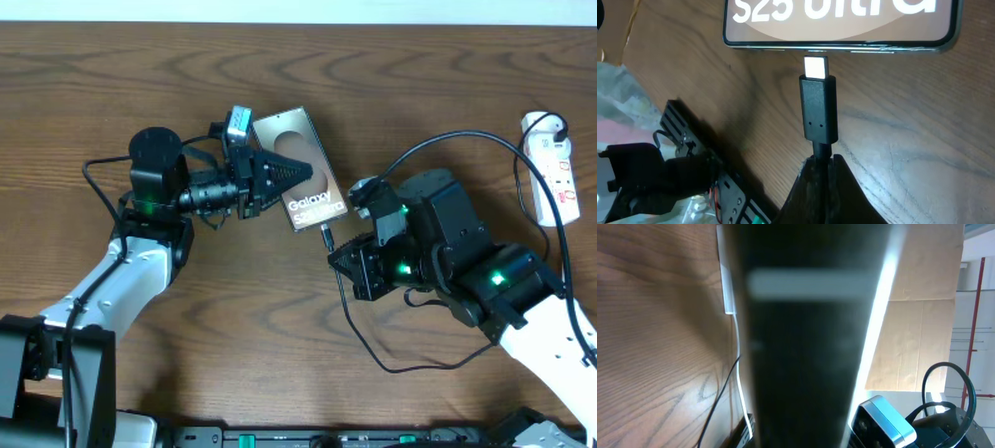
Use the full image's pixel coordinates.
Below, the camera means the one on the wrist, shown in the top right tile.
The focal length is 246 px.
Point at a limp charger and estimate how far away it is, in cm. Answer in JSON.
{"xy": [818, 106], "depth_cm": 9.1}
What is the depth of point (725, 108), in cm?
44.5
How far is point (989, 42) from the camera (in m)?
0.235
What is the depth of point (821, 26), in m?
0.071
